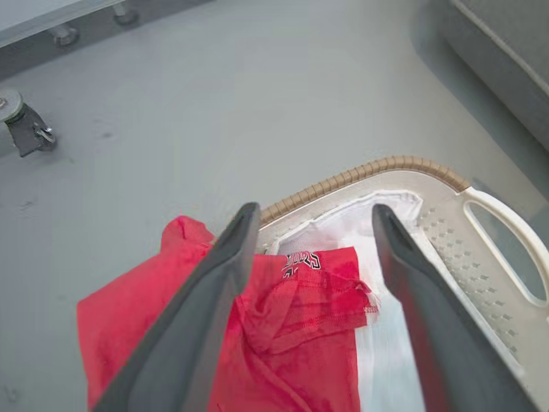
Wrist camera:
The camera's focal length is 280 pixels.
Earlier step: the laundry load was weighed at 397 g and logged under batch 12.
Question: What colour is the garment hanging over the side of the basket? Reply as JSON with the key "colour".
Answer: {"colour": "red"}

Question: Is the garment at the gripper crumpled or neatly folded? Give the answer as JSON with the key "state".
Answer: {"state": "crumpled"}

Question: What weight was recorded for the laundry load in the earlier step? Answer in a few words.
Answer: 397 g

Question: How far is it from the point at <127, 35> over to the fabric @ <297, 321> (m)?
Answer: 0.530 m

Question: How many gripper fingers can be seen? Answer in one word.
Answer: Two

